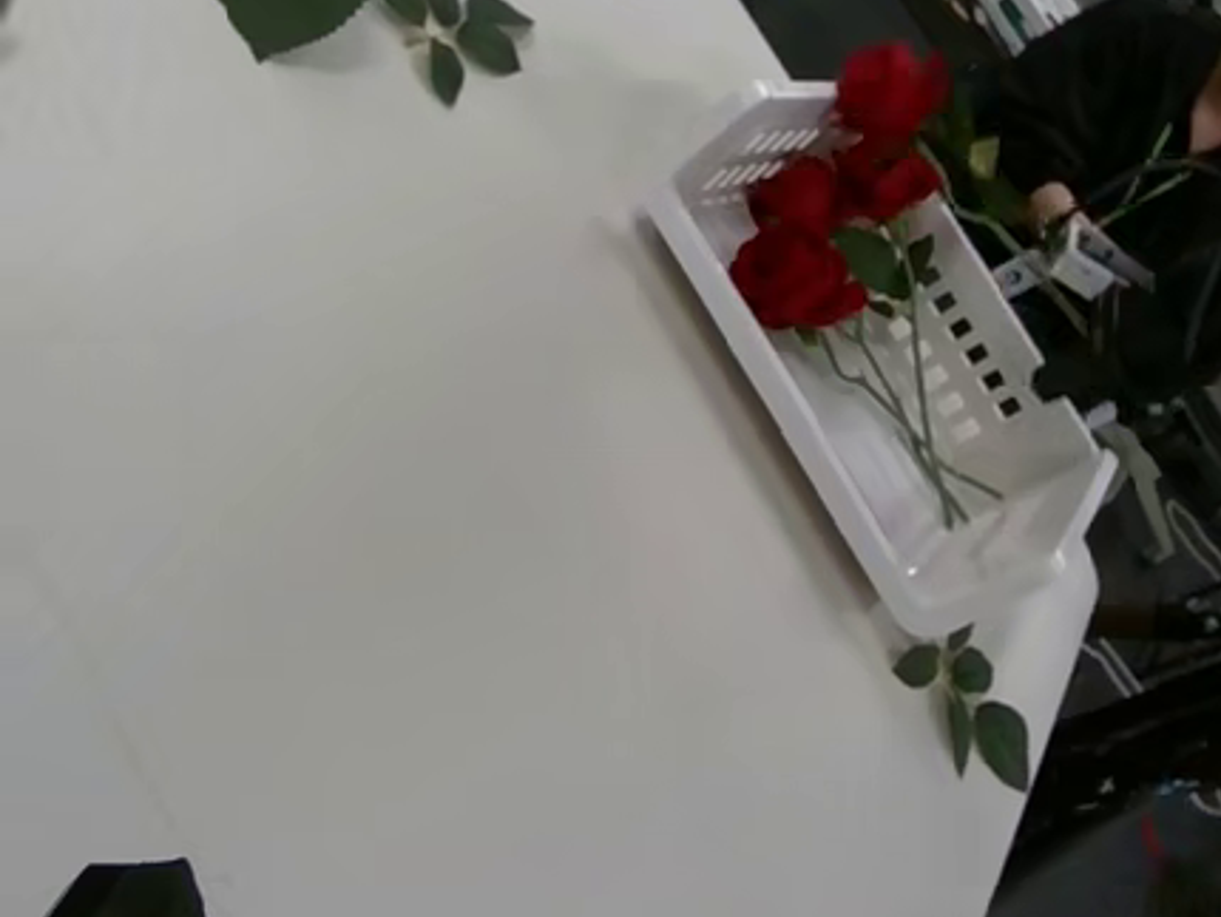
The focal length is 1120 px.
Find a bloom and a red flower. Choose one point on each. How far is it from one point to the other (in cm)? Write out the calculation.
Bloom: pixel (807, 191), depth ≈ 82.7 cm
Red flower: pixel (773, 273), depth ≈ 75.4 cm
Gap in the image plane ≈ 7.3 cm
Depth gap = 82.7 - 75.4 = 7.3 cm
Total distance = √(gap in the image plane² + depth gap²) = √(7.3² + 7.3²) = 10.3 cm
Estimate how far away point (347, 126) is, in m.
0.583
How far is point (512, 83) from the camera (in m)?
0.726
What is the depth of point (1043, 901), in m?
2.193
